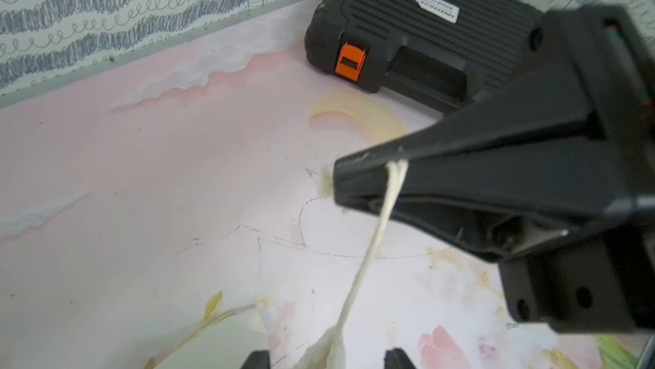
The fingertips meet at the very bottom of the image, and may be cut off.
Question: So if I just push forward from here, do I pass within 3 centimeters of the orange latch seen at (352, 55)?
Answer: No

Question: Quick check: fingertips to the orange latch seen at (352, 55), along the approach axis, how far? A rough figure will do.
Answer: Approximately 0.42 meters.

